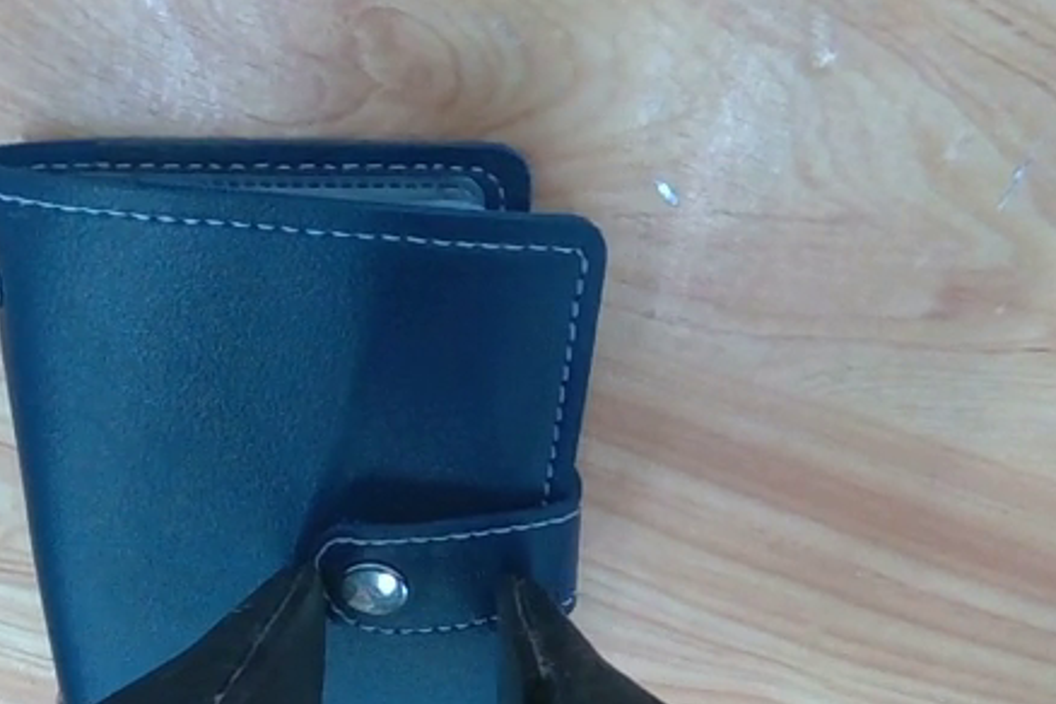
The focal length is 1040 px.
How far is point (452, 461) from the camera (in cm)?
14.2
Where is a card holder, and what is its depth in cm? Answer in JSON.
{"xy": [297, 314], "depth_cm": 13.3}
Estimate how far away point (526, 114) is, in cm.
13.5
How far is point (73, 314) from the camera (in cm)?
13.3
